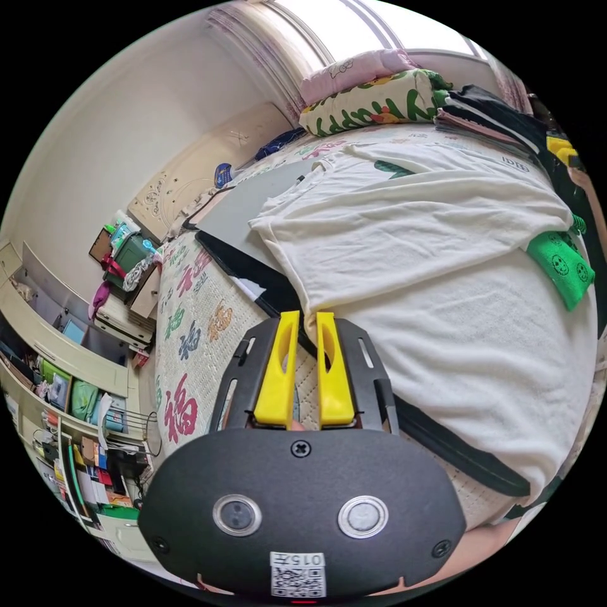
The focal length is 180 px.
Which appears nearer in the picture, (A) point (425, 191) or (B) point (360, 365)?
(B) point (360, 365)

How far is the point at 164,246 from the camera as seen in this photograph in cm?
140.3

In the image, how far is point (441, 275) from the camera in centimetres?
16.5

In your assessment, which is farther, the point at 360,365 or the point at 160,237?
the point at 160,237

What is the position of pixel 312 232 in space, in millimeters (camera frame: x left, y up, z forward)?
(-10, 131, 286)

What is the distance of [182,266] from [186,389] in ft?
2.279

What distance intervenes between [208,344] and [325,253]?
27.4cm

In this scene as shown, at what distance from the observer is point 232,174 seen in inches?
64.08

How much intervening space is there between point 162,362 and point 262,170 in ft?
4.539

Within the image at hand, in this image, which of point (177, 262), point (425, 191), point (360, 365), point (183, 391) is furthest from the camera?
point (177, 262)

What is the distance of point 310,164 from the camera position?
56.7 centimetres

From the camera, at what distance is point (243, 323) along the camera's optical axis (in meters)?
0.290

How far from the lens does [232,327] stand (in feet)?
0.980

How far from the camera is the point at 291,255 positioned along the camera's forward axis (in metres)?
0.281

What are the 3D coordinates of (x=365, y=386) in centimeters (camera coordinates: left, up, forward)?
(-2.6, -3.4, 7.2)

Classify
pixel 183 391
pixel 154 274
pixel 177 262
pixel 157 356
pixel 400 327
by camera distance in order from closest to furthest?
pixel 400 327 → pixel 183 391 → pixel 157 356 → pixel 177 262 → pixel 154 274

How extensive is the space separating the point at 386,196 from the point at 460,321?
0.236 m

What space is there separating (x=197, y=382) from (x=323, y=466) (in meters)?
0.335

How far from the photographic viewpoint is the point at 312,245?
0.904ft

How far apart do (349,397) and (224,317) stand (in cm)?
31.1

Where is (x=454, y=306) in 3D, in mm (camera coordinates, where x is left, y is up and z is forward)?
(-150, 4, 144)

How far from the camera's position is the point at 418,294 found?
0.169 m

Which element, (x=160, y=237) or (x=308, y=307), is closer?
(x=308, y=307)
